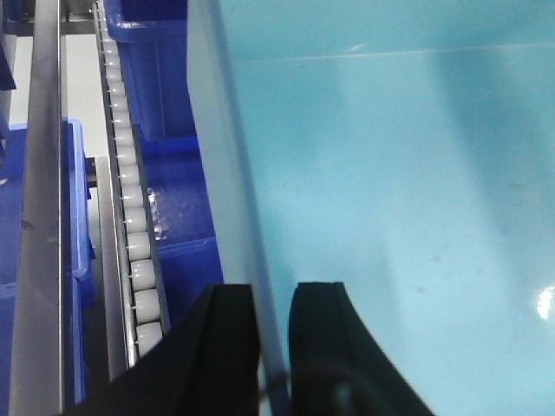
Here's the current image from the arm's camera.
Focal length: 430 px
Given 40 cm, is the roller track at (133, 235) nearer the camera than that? no
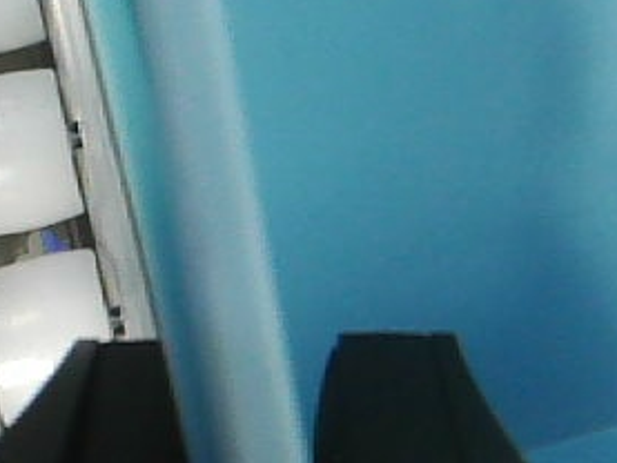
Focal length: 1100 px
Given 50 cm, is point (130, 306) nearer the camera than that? yes
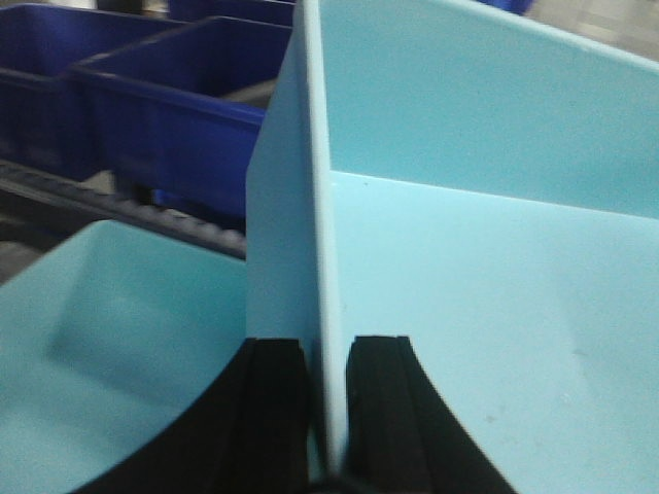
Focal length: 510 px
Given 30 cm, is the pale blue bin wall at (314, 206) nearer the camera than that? yes
